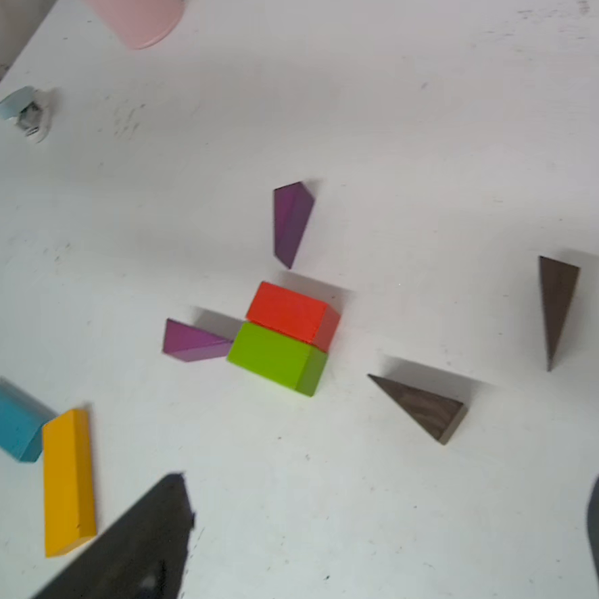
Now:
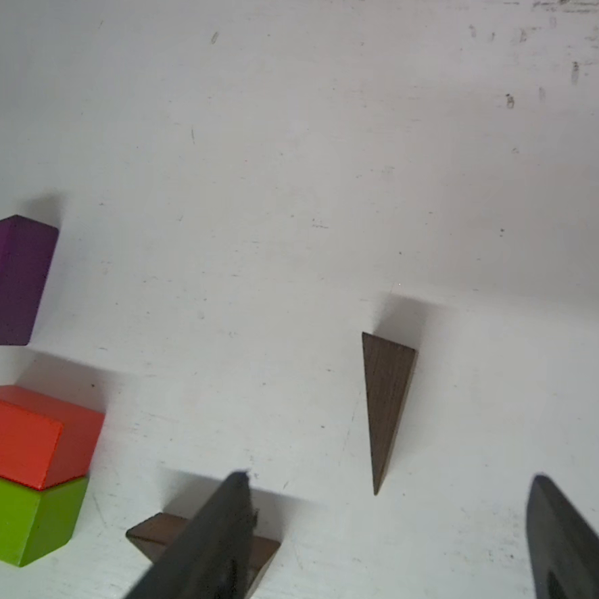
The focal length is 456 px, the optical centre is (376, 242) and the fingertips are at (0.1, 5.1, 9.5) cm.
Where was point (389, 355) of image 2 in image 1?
[559, 270]
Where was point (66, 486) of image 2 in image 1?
[320, 352]
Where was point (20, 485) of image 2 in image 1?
[298, 340]
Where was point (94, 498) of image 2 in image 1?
[331, 370]
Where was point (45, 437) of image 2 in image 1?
[315, 311]
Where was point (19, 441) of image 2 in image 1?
[298, 313]
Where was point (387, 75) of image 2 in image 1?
[550, 105]
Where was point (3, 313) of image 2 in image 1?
[287, 240]
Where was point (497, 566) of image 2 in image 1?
out of view
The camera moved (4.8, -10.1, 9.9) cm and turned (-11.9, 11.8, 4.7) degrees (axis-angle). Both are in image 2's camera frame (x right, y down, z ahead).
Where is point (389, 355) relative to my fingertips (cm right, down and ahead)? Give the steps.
Same point in image 1: (559, 270)
Lens distortion: small
Corrected for the turn = (559, 270) rotated by (11.9, -11.8, -4.7) degrees = (456, 165)
Parallax in y = 165 - 355 = -190 px
Pixels from centre = 165 - 242 = -77 px
Depth = (focal length × move down - pixels from centre × move ahead) / parallax = (456 × (-10.1) - (-77) × 9.9) / (-190) = (-4605.6 - (-762.3)) / (-190) = -3843.3 / (-190) = 20.2 cm
Right of the camera ≈ 0.6 cm
Down from the camera ≈ 4.7 cm
From the fingertips = (right, down, depth) - fingertips = (0.6, 4.7, 20.2) - (0.1, 5.1, 9.5) = (0.5, -0.4, 10.7) cm
Is that point where the fingertips would close? no
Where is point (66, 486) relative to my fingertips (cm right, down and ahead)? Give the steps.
Same point in image 1: (320, 352)
Lens distortion: small
Corrected for the turn = (320, 352) rotated by (11.9, -11.8, -4.7) degrees = (229, 266)
Parallax in y = 266 - 486 = -220 px
Pixels from centre = 266 - 242 = 24 px
Depth = (focal length × move down - pixels from centre × move ahead) / parallax = (456 × (-10.1) - 24 × 9.9) / (-220) = (-4605.6 - 237.6) / (-220) = -4843.2 / (-220) = 22.0 cm
Right of the camera ≈ -15.0 cm
Down from the camera ≈ 11.0 cm
From the fingertips = (right, down, depth) - fingertips = (-15.0, 11.0, 22.0) - (0.1, 5.1, 9.5) = (-15.1, 5.9, 12.5) cm
Is that point where the fingertips would close? no
